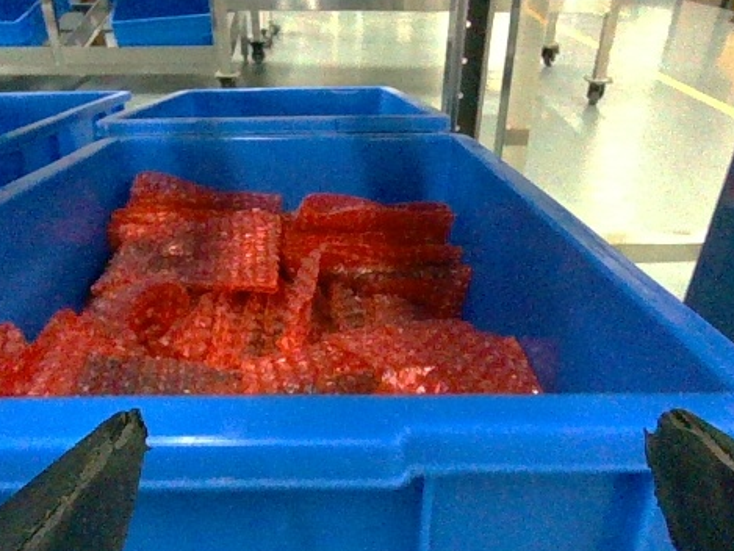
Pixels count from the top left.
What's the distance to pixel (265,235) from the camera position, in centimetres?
Looks like 50.1 cm.
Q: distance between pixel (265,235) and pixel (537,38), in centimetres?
That's roughly 53.8 cm.
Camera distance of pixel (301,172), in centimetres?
About 60.5 cm from the camera.
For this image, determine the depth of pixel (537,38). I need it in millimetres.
About 842 mm.
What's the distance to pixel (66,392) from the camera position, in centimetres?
Looks like 27.4 cm.
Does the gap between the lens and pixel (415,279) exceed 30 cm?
yes
